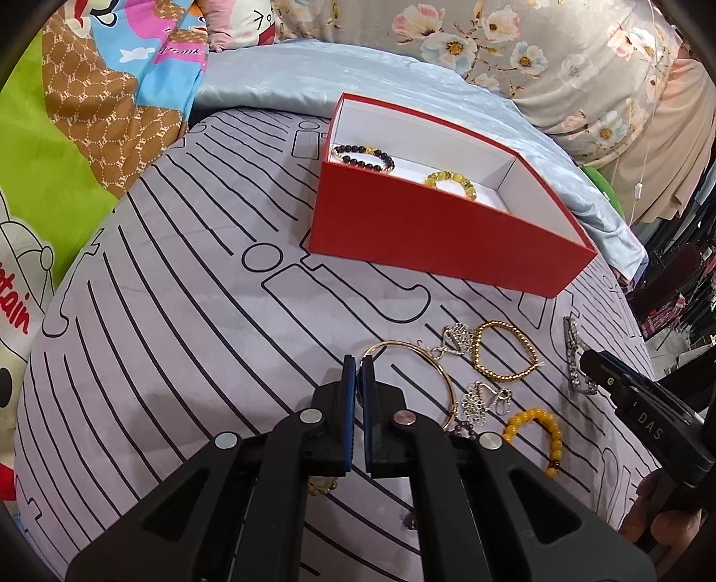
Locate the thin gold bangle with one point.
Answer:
(429, 371)

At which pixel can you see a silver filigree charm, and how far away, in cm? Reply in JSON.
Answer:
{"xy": [481, 403], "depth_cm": 14.4}

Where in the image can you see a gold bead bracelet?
(505,355)

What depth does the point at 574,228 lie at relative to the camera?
7.64 inches

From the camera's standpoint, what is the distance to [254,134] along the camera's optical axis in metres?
0.262

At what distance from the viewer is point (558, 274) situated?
0.616ft

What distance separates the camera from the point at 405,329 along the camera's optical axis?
0.162 m

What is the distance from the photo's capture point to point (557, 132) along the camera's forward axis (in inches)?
33.71

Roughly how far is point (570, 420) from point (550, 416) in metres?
0.034

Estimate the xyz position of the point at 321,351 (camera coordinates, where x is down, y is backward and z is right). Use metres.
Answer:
(0.032, -0.141, -0.019)

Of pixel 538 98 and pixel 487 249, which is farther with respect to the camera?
pixel 538 98

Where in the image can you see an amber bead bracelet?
(542,430)

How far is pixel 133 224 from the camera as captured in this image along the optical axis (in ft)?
0.492

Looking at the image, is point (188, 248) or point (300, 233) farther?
point (300, 233)

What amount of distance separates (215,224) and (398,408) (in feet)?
0.542

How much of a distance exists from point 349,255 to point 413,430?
0.127 m

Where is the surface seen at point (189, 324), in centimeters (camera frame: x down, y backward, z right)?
(1.8, -12.7, -9.0)

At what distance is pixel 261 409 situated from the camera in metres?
0.115

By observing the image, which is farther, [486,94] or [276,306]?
[486,94]

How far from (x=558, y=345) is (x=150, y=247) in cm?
32.2

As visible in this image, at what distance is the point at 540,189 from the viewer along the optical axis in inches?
9.51
